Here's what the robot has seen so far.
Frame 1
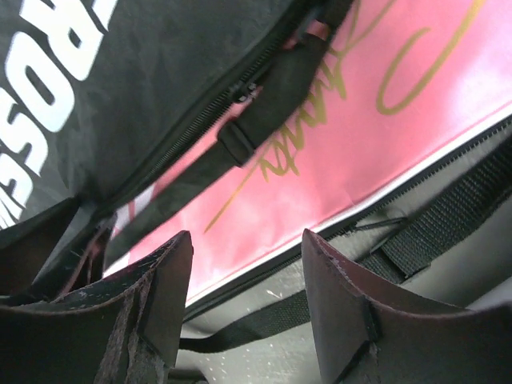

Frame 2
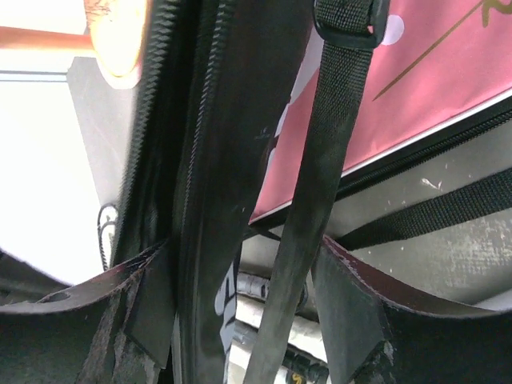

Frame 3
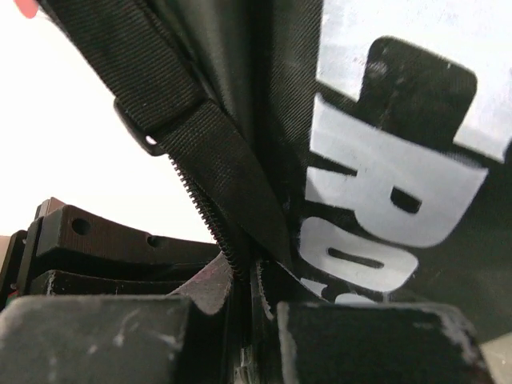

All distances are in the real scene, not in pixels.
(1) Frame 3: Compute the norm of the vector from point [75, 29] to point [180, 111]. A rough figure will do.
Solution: Looks like 0.03 meters.
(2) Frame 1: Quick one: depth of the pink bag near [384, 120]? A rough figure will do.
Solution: Maybe 0.13 meters.
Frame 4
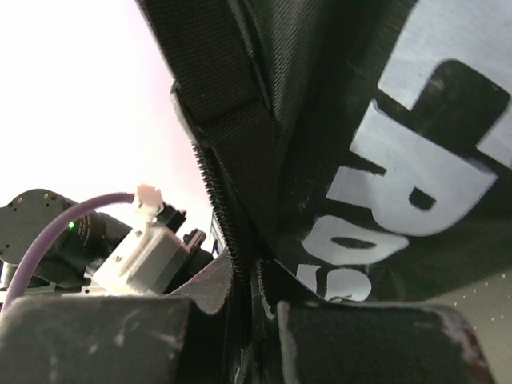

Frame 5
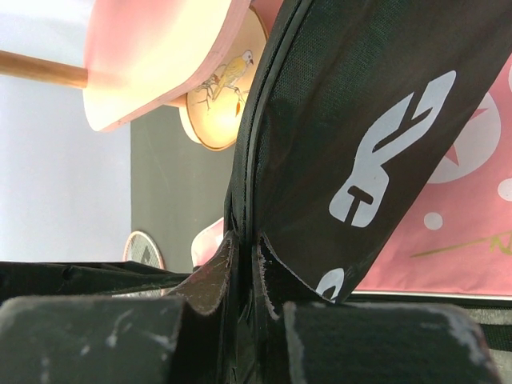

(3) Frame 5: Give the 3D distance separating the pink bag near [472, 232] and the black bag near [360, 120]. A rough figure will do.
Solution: Around 0.16 meters.
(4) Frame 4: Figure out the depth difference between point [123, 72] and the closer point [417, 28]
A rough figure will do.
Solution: Point [123, 72] is 0.68 meters farther back.
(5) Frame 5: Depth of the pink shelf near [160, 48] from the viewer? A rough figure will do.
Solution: It's about 0.27 meters away.
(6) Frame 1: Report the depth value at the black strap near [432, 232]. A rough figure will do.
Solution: Close to 0.14 meters.
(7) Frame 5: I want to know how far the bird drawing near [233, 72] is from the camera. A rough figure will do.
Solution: 0.44 meters or so.
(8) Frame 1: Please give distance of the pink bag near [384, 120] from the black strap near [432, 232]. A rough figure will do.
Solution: Straight line: 0.06 meters.
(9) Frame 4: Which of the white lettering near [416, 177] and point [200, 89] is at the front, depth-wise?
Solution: Point [200, 89].
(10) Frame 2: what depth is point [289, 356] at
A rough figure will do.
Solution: 0.30 meters from the camera.
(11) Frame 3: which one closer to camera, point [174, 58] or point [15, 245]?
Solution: That's point [174, 58].
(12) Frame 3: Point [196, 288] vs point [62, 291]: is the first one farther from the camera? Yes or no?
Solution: no
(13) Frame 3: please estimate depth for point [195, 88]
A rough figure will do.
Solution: The camera is 0.08 meters from point [195, 88].
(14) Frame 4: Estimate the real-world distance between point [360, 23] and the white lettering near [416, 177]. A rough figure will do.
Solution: They're about 0.06 meters apart.
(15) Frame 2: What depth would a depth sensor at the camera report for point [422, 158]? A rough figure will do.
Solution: I'd estimate 0.19 meters.
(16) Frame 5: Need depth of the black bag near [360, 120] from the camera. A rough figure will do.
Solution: Around 0.17 meters.
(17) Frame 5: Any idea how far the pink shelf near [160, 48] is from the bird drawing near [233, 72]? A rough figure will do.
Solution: roughly 0.18 meters
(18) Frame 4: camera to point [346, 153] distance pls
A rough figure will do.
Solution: Maybe 0.11 meters.
